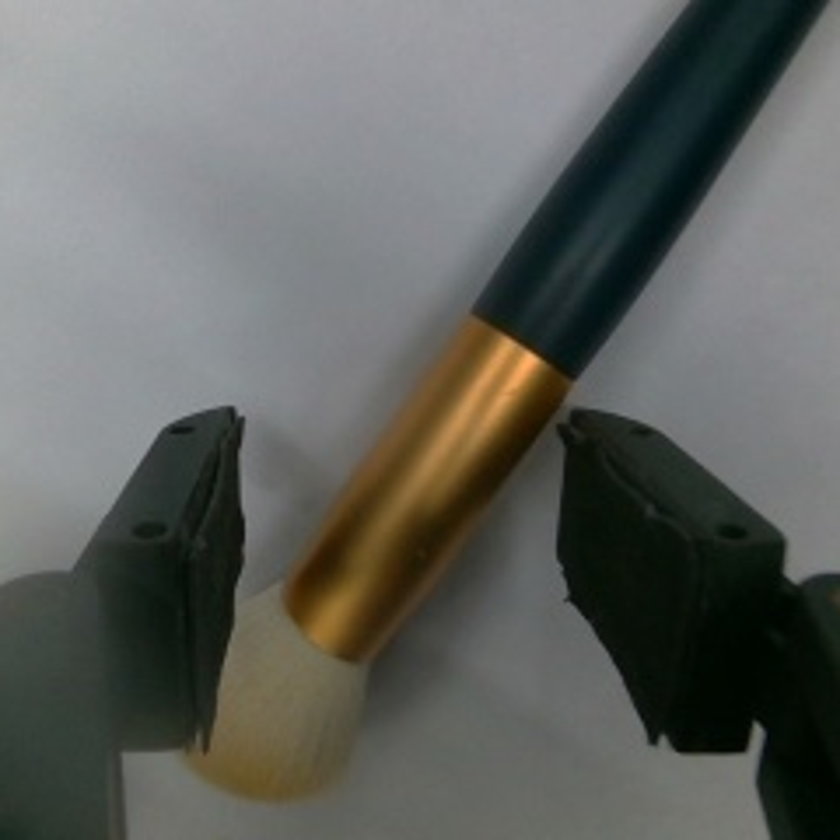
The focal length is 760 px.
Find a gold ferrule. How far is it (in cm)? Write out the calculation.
Position in the image: (474, 418)
Edge pixels: (314, 643), (521, 348)
Size in the image = sqrt((521 - 314)^2 + (643 - 348)^2) = 360 px
Physical size ≈ 4.7 cm
Depth = focal length * physical size / size in the image = 760 * 4.7 / 360 = 9.9 cm
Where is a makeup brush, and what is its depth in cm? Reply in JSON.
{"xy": [316, 624], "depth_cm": 10.1}
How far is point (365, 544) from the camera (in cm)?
10.0
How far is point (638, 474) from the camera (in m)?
0.078
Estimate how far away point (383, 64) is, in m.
0.104
